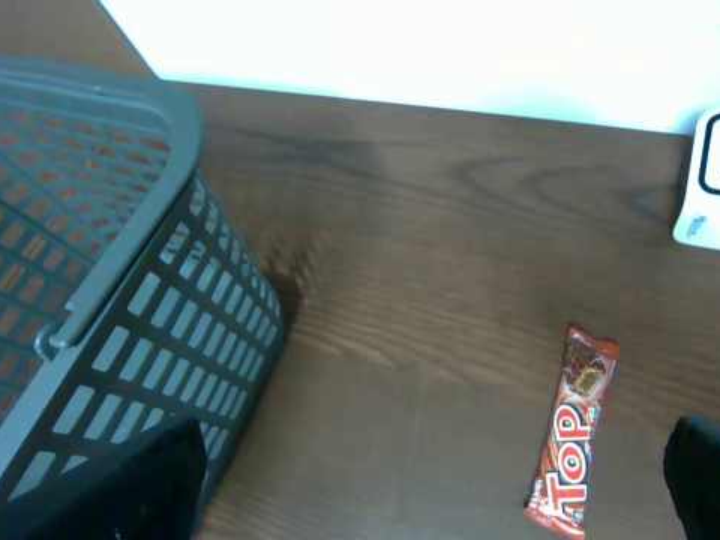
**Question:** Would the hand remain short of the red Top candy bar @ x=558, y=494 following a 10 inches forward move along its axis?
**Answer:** no

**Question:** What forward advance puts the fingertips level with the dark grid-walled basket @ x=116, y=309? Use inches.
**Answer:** 6.1 inches along the approach axis.

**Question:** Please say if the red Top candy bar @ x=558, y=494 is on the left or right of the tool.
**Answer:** From what I can see, right.

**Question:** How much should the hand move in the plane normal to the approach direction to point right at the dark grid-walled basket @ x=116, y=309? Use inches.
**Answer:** It's 6.7 inches to the left and 2.4 inches down.

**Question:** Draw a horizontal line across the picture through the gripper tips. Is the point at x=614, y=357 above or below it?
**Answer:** In the picture, the point at x=614, y=357 is above the gripper tips.

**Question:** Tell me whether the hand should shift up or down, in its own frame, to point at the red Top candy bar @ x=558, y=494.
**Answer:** To aim directly at the red Top candy bar @ x=558, y=494, the end effector must shift, in its own frame, down.

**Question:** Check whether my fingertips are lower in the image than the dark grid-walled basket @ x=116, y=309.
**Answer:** Yes.

